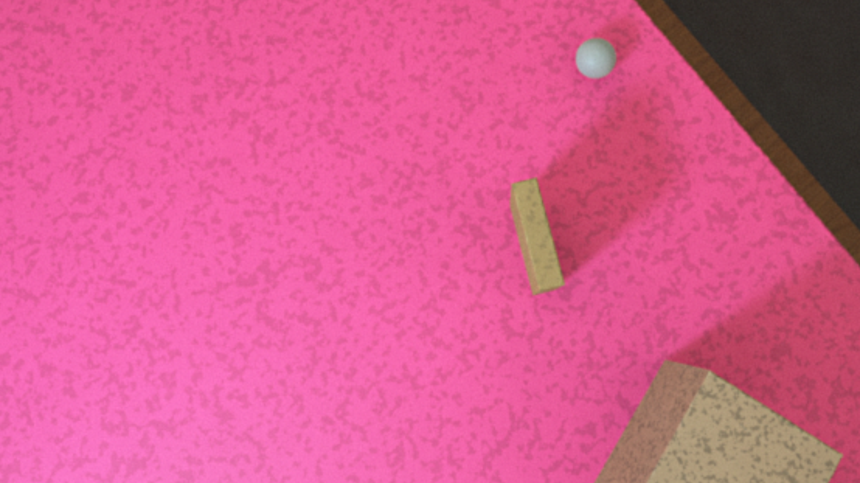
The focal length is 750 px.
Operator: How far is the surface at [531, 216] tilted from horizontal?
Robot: 1°
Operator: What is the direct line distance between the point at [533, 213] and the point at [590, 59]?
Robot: 0.121 meters
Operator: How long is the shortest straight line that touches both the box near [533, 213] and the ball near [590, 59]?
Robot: 0.084 meters
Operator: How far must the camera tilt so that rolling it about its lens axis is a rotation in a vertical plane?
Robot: 82°
